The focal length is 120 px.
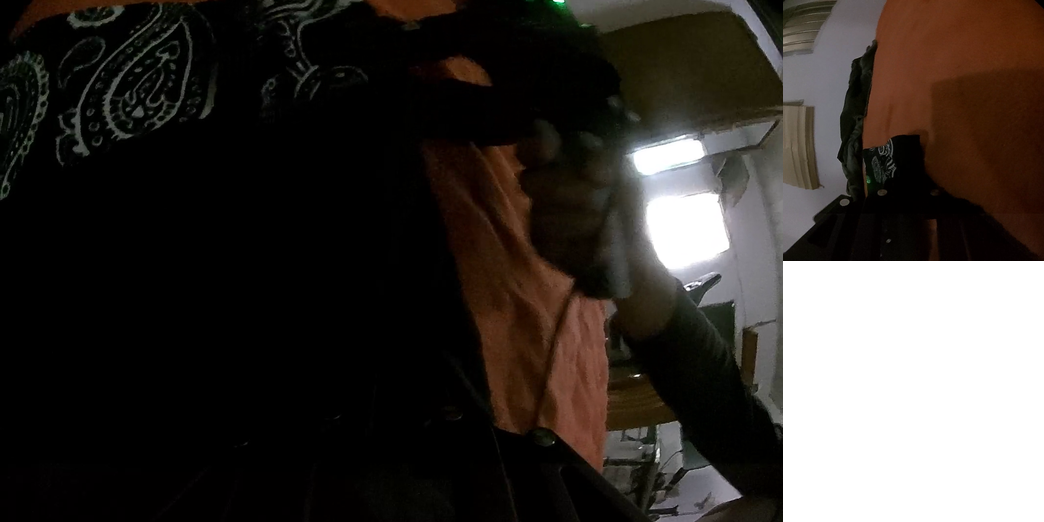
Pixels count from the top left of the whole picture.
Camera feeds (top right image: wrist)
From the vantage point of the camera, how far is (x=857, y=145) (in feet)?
1.54

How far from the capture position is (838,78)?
59.5 centimetres

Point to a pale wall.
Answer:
(809, 76)

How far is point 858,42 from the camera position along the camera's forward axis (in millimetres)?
574

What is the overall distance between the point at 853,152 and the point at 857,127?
0.345 feet

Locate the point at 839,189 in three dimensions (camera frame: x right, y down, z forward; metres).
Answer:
(-0.572, 0.458, 0.746)

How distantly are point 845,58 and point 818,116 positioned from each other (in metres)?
0.40

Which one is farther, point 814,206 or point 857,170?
point 814,206

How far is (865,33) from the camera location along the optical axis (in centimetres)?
57.0

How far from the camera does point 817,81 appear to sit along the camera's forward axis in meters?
0.55

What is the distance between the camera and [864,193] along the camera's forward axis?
0.39 m

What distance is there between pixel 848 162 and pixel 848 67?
55.5cm

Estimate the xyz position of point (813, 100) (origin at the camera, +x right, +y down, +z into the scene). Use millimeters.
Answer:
(-621, -194, 569)

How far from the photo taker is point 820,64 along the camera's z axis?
0.53m

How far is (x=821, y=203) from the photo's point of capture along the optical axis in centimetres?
69.3

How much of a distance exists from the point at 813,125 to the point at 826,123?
0.323 feet

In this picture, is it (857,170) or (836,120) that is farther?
(836,120)
